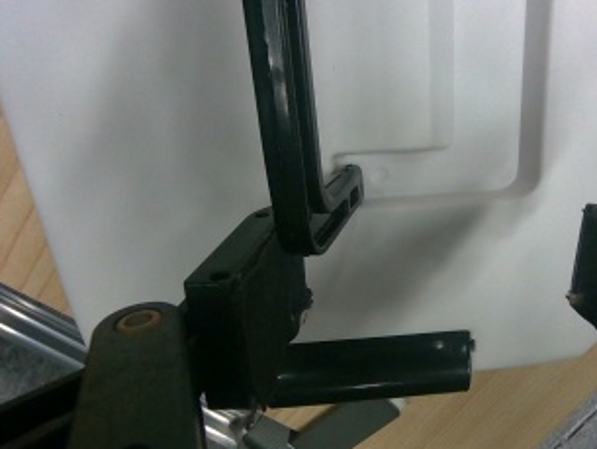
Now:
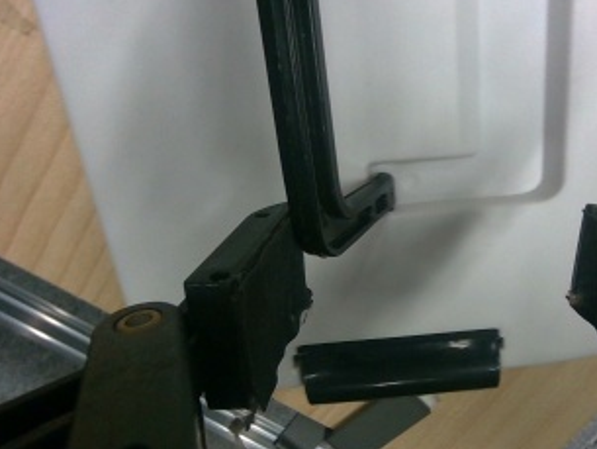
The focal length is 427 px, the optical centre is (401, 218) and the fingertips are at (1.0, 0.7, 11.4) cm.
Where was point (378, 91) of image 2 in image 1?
[346, 77]
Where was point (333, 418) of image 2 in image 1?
[298, 420]
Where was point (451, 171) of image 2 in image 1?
[421, 164]
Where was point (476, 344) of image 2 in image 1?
[448, 346]
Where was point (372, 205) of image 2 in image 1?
[347, 199]
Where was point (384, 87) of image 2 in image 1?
[351, 74]
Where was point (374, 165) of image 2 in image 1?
[340, 156]
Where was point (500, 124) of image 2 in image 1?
[474, 117]
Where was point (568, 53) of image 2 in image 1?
[547, 48]
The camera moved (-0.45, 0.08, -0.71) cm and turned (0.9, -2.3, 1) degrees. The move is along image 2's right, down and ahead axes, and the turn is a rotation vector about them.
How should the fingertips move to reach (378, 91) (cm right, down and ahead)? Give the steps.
Match in image 1: (346, 77)
Lens distortion: small
Corrected for the turn = (346, 77) rotated by (-0.9, 2.3, -1) degrees = (361, 86)
Parallax in x = 361 − 378 = -17 px
Pixels from centre = 361 − 401 = -40 px
Depth = (focal length × move right − pixels from centre × move ahead) / parallax = (427 × (-0.45) − (-40) × (-0.71)) / (-17) = (-192.15 − 28.4) / (-17) = -220.55 / (-17) = 13.0 cm
Right of the camera = (x − centre x) × depth / focal length = (378 − 401) × 13.0 / 427 = -0.7 cm
Down from the camera = (y − centre y) × depth / focal length = (91 − 218) × 13.0 / 427 = -3.9 cm
From the fingertips = (right, down, depth) − fingertips = (-0.7, -3.9, 13.0) − (1.0, 0.7, 11.4) = (-1.7, -4.6, 1.6) cm
If I closed now, would that point be between the fingertips? no
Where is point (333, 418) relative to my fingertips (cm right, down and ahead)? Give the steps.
Match in image 1: (298, 420)
Lens distortion: small
Corrected for the turn = (298, 420) rotated by (-0.9, 2.3, -1) degrees = (319, 428)
Parallax in x = 319 − 333 = -14 px
Pixels from centre = 319 − 401 = -82 px
Depth = (focal length × move right − pixels from centre × move ahead) / parallax = (427 × (-0.45) − (-82) × (-0.71)) / (-14) = (-192.15 − 58.22) / (-14) = -250.37 / (-14) = 17.9 cm
Right of the camera = (x − centre x) × depth / focal length = (333 − 401) × 17.9 / 427 = -2.9 cm
Down from the camera = (y − centre y) × depth / focal length = (418 − 218) × 17.9 / 427 = 8.4 cm
From the fingertips = (right, down, depth) − fingertips = (-2.9, 8.4, 17.9) − (1.0, 0.7, 11.4) = (-3.9, 7.7, 6.5) cm
If I closed now, would that point be between the fingertips? no
